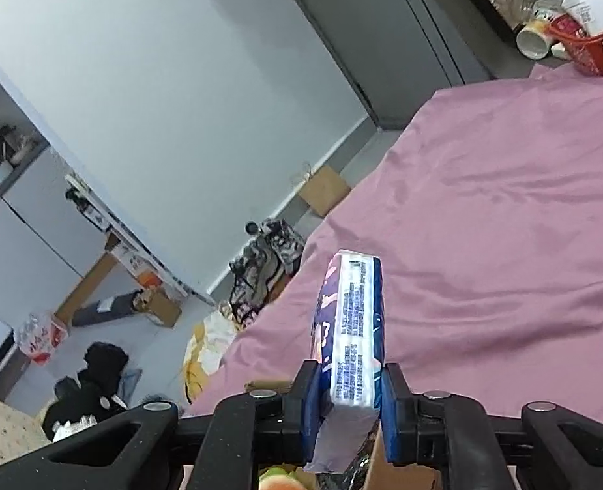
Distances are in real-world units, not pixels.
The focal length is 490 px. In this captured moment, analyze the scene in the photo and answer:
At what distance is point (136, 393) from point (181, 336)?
0.820ft

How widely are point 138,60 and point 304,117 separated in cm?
61.0

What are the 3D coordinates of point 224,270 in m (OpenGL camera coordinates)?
(-0.251, -0.083, -1.572)

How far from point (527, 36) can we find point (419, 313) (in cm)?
56.4

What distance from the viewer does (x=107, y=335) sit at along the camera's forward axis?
1938 mm

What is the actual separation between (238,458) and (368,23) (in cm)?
155.7

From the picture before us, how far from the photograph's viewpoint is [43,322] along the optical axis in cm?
219.0

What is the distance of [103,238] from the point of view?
8.032 feet

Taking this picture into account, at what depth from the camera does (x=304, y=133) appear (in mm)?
1661

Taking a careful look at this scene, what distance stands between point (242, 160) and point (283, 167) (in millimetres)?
158

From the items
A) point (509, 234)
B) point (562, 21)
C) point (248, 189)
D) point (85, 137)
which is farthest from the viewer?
point (248, 189)

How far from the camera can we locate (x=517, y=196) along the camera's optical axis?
48.3 cm

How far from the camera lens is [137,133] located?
135.5 cm

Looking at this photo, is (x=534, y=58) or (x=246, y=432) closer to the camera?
(x=246, y=432)

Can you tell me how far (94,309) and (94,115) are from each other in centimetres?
111.1

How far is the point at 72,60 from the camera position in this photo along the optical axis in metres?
1.200

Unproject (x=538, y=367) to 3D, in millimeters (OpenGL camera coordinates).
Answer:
(182, -95, -338)

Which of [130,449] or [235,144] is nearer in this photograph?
[130,449]

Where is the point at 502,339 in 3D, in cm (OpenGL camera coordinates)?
(16.4, -7.8, -37.2)

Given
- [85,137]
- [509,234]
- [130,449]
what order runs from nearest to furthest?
[130,449], [509,234], [85,137]

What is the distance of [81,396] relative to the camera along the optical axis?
1295mm

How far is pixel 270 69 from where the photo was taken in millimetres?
1541

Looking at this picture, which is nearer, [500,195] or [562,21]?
[500,195]
